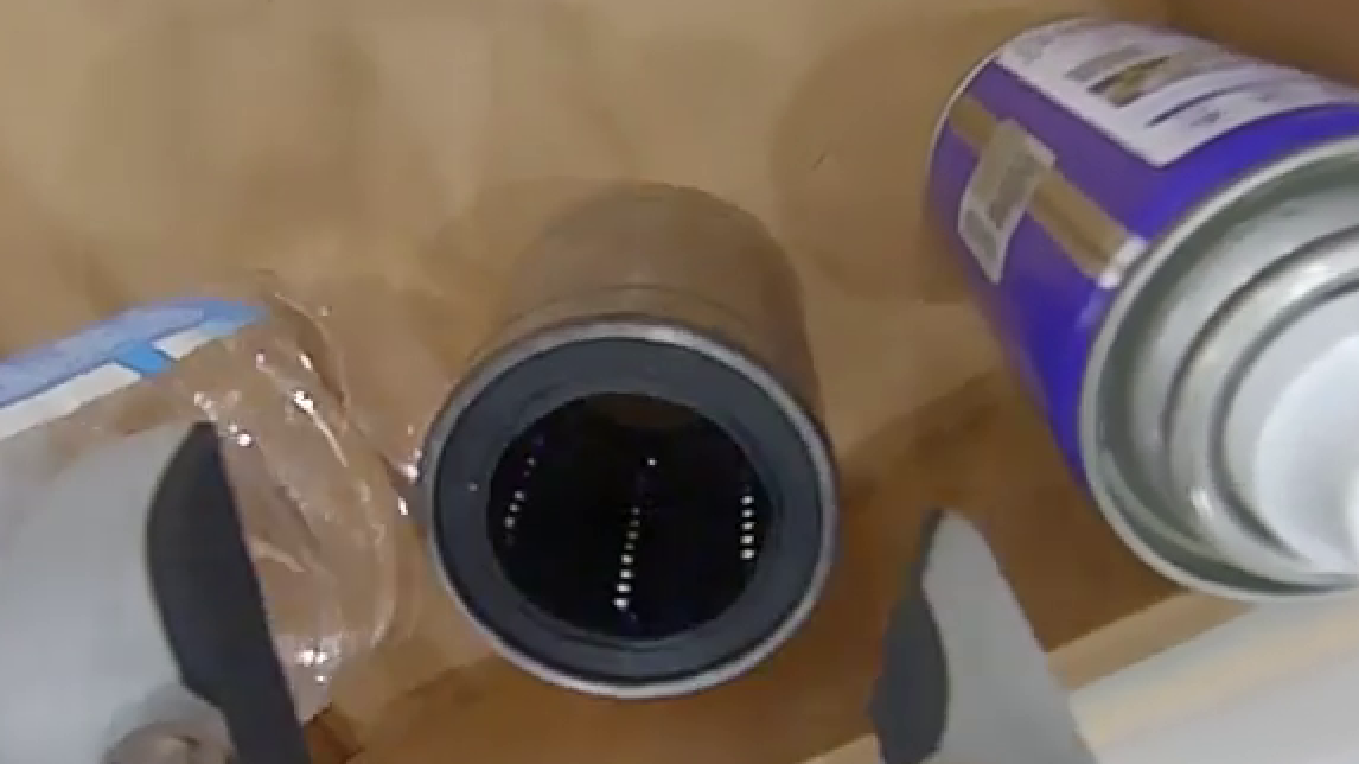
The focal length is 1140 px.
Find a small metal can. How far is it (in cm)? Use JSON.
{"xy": [1298, 328], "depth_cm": 8.3}
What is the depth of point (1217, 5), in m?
0.14
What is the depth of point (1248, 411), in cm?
8.5
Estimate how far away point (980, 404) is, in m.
0.20
